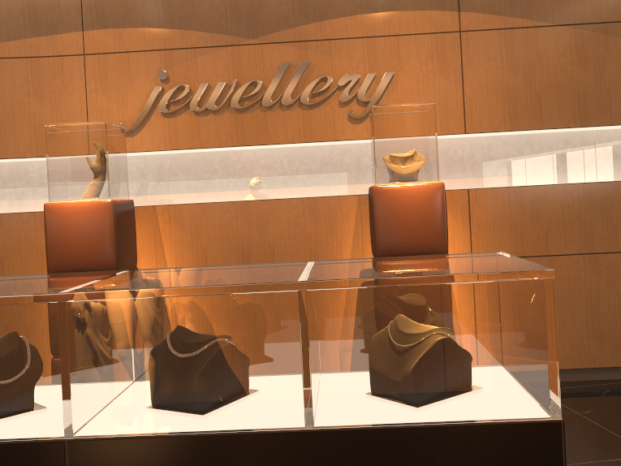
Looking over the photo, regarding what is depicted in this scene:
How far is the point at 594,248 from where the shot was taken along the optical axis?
5.22 meters

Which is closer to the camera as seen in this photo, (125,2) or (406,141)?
(406,141)

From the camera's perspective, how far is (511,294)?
5.89 ft

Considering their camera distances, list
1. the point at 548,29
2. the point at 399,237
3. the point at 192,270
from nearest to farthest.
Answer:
the point at 192,270, the point at 399,237, the point at 548,29

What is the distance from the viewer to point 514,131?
17.1 ft

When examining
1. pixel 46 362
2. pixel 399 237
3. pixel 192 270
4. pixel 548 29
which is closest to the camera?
pixel 46 362

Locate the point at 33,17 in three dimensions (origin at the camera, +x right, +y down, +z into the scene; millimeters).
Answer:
(-2059, -1603, 5303)

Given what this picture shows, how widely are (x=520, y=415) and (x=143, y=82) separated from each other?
13.9 feet

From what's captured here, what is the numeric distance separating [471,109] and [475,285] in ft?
11.9

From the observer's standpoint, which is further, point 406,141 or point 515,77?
point 515,77

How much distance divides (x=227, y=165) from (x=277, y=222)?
0.56 meters

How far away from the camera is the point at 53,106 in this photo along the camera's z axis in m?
5.34

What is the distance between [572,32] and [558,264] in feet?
5.51

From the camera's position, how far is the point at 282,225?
17.4 feet

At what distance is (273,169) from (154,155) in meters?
0.90

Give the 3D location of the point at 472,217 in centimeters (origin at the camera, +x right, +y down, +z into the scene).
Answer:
(118, -12, 525)

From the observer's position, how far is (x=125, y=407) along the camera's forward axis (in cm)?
185

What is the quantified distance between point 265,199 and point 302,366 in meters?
3.55

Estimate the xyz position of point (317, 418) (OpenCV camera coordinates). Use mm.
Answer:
(18, 466, 1833)

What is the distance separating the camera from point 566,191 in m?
5.21

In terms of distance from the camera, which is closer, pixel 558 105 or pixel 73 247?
pixel 73 247

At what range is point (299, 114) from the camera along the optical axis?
17.3ft

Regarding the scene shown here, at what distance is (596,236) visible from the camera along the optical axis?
5213 mm
